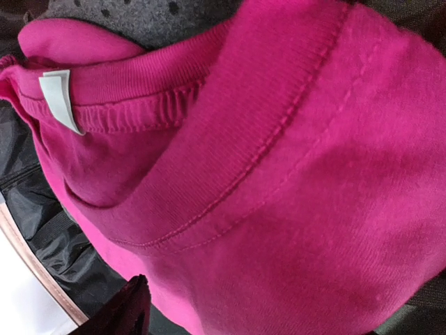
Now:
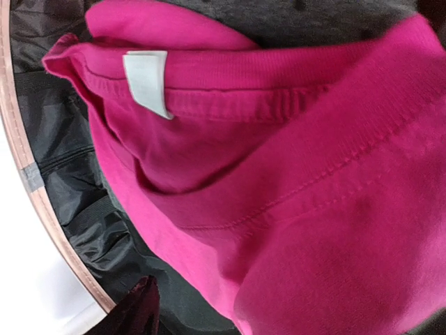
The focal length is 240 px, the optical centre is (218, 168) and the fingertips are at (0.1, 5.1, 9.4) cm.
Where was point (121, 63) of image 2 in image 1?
[39, 85]
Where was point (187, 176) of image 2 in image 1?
[97, 191]
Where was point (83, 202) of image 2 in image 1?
[44, 215]
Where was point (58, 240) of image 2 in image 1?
[25, 255]
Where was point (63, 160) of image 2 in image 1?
[20, 176]
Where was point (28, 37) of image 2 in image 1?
out of view
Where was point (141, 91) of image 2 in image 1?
[56, 110]
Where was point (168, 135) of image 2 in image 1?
[83, 151]
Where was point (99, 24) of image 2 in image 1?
[28, 45]
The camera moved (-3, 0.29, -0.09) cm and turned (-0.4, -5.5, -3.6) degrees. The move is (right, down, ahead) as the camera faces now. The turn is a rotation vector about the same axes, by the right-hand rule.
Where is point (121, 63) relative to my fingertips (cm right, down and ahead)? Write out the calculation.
Same point in image 1: (39, 85)
Lens distortion: too large to triangulate
Depth by eye ≈ 9.9 cm
Right of the camera ≈ -4.5 cm
Down from the camera ≈ -4.9 cm
From the fingertips = (right, down, depth) - fingertips = (-4.5, -4.9, 9.9) - (0.1, 5.1, 9.4) = (-4.6, -10.0, 0.5) cm
Between the fingers? no
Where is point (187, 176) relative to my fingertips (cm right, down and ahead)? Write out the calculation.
Same point in image 1: (97, 191)
Lens distortion: too large to triangulate
Depth by eye ≈ 10.2 cm
Right of the camera = (x - centre x) × depth / focal length = (187 - 218) × 10.2 / 240 = -1.3 cm
Down from the camera = (y - centre y) × depth / focal length = (176 - 168) × 10.2 / 240 = 0.3 cm
From the fingertips = (right, down, depth) - fingertips = (-1.3, 0.3, 10.2) - (0.1, 5.1, 9.4) = (-1.4, -4.8, 0.8) cm
Between the fingers? no
